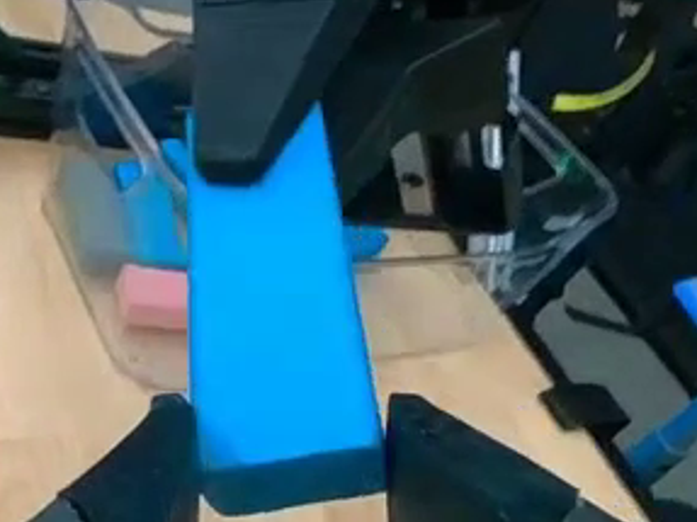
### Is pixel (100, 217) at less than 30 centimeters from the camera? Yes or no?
No

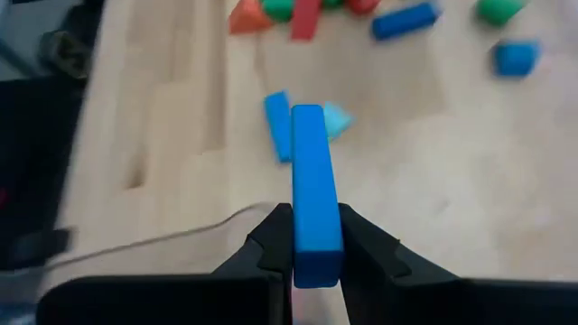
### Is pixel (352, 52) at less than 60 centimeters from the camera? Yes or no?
Yes

